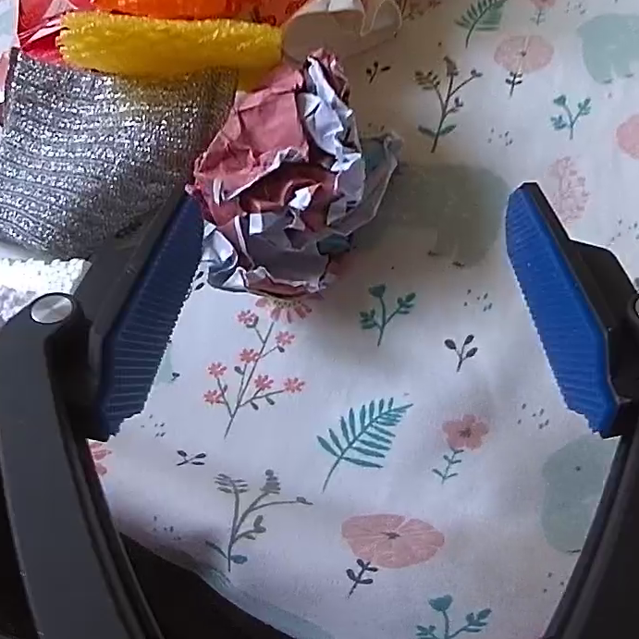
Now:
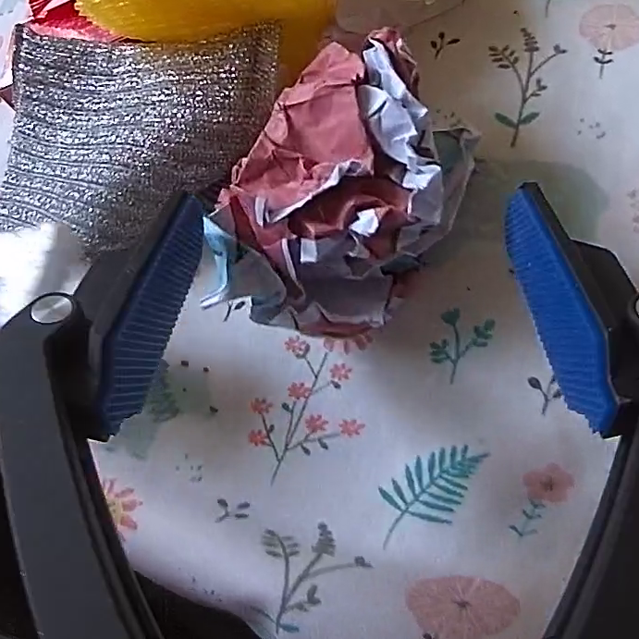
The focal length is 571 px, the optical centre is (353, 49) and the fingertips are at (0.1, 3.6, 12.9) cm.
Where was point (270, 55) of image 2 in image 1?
[226, 95]
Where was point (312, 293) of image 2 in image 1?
[258, 262]
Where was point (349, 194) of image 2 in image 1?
[288, 177]
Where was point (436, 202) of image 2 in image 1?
[358, 183]
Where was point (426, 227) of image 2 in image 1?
[351, 204]
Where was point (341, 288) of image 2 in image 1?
[284, 263]
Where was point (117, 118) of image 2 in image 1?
[94, 138]
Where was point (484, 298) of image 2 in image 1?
[405, 275]
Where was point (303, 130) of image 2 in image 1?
[253, 129]
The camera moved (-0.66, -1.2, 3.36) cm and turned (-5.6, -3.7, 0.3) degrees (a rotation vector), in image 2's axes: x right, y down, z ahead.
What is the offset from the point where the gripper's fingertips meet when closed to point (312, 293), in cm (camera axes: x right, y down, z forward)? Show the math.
In image 1: (258, 262)
Lens distortion: significant, but it mostly cancels in the depth
Without the rotation = (258, 262) rotated by (5.6, 3.7, -0.3) degrees = (299, 199)
Shift in y = 199 - 293 = -94 px
Pixels from centre = 199 - 49 = 150 px
Depth = (focal length * move down - pixels from centre * move ahead) / shift = (571 * (-1.2) - 150 * 3.36) / (-94) = (-685.2 - 504) / (-94) = -1189.2 / (-94) = 12.7 cm
Right of the camera ≈ -1.0 cm
Down from the camera ≈ 5.8 cm
From the fingertips = (right, down, depth) - fingertips = (-1.0, 5.8, 12.7) - (0.1, 3.6, 12.9) = (-1.1, 2.2, -0.2) cm
Between the fingers? no
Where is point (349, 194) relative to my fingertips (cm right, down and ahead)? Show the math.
In image 1: (288, 177)
Lens distortion: small
Without the rotation = (288, 177) rotated by (5.6, 3.7, -0.3) degrees = (326, 119)
Shift in y = 119 - 194 = -75 px
Pixels from centre = 119 - 49 = 70 px
Depth = (focal length * move down - pixels from centre * move ahead) / shift = (571 * (-1.2) - 70 * 3.36) / (-75) = (-685.2 - 235.2) / (-75) = -920.4 / (-75) = 12.3 cm
Right of the camera = (x - centre x) * depth / focal length = (349 - 353) * 12.3 / 571 = -0.1 cm
Down from the camera = (y - centre y) * depth / focal length = (194 - 49) * 12.3 / 571 = 3.1 cm
From the fingertips = (right, down, depth) - fingertips = (-0.1, 3.1, 12.3) - (0.1, 3.6, 12.9) = (-0.2, -0.5, -0.6) cm
Between the fingers? yes
